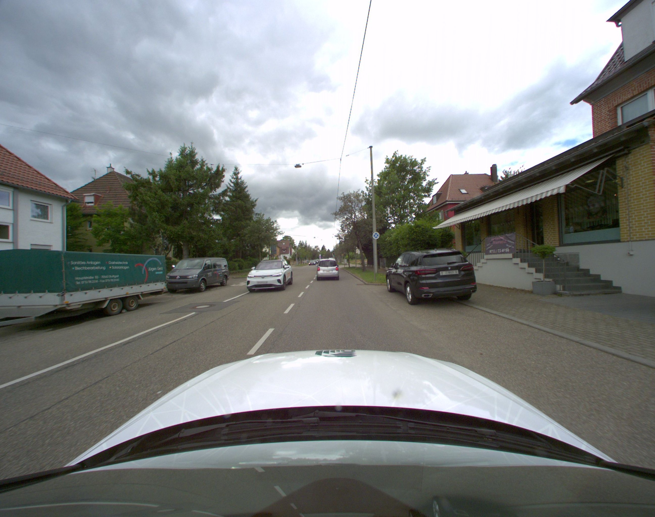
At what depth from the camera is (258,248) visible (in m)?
36.5

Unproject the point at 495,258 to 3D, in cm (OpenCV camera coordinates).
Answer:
(702, 5, 1052)

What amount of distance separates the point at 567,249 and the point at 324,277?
12.4m

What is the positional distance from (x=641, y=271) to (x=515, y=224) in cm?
487

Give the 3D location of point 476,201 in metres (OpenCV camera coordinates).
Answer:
(8.37, -3.18, 14.22)

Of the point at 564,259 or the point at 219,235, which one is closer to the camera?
the point at 564,259

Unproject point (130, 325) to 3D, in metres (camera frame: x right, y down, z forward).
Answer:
(-5.47, 1.84, 6.64)

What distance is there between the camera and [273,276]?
40.4 feet

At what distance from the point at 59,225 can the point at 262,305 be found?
754 inches

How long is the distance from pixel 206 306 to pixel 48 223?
16716 mm

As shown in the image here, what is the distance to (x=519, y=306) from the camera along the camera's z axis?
659 cm

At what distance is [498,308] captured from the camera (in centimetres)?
659

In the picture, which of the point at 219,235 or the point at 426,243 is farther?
the point at 219,235

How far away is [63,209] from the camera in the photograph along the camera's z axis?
1735cm

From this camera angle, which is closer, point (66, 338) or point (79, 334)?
point (66, 338)

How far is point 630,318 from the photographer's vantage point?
16.2 ft

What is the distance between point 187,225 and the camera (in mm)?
21584

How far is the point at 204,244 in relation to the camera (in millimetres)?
23210

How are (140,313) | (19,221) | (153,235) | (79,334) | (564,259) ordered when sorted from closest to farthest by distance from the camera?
(79,334)
(564,259)
(140,313)
(19,221)
(153,235)

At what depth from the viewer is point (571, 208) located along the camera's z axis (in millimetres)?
10679

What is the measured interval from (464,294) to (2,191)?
964 inches

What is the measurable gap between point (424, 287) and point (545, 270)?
476 centimetres

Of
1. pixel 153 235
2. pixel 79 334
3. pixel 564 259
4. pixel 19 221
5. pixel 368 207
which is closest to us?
pixel 79 334
